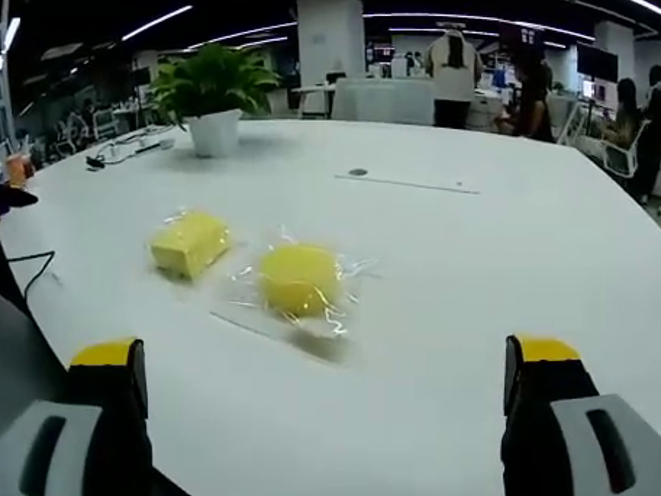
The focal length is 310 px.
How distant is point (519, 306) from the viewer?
270mm

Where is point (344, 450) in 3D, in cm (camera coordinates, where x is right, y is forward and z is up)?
(1.0, 17.7, -14.0)

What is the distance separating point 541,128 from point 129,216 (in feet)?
6.950

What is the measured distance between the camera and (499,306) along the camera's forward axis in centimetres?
27.6

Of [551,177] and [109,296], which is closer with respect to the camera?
[109,296]

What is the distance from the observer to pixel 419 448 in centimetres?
17.2

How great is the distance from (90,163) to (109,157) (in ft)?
0.369

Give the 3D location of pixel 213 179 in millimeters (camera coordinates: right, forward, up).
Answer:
(-261, 635, 149)

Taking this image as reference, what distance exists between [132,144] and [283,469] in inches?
56.20

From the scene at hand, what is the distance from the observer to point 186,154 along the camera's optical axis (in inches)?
33.46

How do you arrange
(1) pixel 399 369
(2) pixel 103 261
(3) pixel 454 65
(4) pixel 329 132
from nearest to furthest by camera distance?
(1) pixel 399 369, (2) pixel 103 261, (4) pixel 329 132, (3) pixel 454 65

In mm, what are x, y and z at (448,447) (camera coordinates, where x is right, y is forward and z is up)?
(81, 169, -142)

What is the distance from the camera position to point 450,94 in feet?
7.377

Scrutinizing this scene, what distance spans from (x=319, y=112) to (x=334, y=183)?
13.995ft

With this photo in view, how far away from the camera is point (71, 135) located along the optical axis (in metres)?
3.811

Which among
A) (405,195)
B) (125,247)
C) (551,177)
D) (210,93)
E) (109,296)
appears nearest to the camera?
(109,296)

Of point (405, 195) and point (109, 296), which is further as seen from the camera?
point (405, 195)

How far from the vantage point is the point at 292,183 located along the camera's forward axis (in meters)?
0.586

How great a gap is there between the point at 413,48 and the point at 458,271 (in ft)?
19.027

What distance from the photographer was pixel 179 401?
0.675ft

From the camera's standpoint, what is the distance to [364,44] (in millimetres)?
4658

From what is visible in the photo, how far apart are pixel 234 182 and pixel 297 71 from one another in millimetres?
5216
